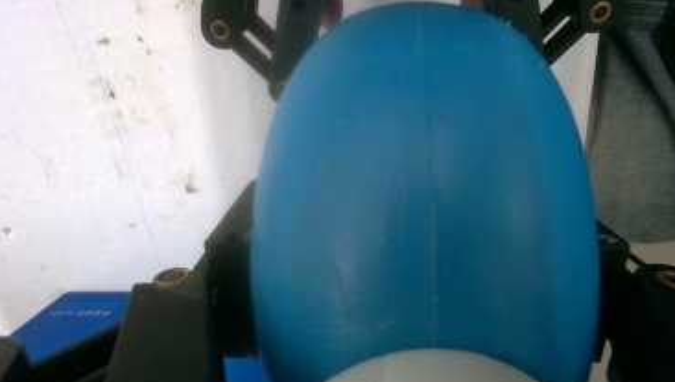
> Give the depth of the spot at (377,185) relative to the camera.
It's roughly 6.3 cm from the lens.
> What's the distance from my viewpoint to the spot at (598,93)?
Somewhere near 31.4 cm.
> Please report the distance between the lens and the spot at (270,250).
7.0 cm from the camera.
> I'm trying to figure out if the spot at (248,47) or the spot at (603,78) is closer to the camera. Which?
The spot at (248,47).
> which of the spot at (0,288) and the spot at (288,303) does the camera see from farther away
Looks like the spot at (0,288).
